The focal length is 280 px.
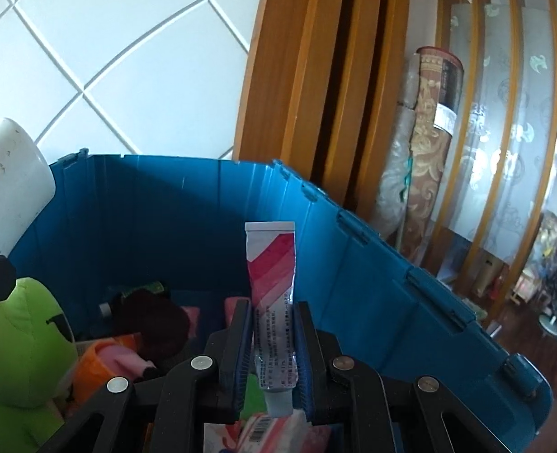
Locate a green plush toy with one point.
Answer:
(21,357)

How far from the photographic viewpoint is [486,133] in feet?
2.97

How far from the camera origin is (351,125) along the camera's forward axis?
0.75 meters

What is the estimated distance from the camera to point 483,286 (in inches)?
87.70

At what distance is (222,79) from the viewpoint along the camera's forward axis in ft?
2.23

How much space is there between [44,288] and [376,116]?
34.49 inches

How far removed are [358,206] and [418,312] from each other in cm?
75.0

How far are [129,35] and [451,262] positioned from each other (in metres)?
1.52

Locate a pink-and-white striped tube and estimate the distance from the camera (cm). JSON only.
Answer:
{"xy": [271, 289], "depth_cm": 12.0}

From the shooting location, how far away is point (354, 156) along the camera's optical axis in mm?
832

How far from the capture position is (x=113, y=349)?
0.21 metres

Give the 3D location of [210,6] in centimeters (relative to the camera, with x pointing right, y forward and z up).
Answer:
(-17.9, 56.9, 59.9)

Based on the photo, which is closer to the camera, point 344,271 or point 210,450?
point 210,450

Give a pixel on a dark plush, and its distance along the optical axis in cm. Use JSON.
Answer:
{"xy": [152, 321], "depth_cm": 36.6}

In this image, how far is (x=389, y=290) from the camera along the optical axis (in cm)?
19.9

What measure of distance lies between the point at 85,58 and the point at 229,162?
1.627 ft

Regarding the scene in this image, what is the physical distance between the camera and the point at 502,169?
32.39 inches

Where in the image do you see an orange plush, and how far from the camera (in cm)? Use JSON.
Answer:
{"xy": [102, 362], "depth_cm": 18.5}

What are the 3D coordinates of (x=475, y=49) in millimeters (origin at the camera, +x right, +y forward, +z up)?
(866, 805, 781)

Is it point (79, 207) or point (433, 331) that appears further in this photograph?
point (79, 207)

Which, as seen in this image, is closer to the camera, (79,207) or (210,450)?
(210,450)
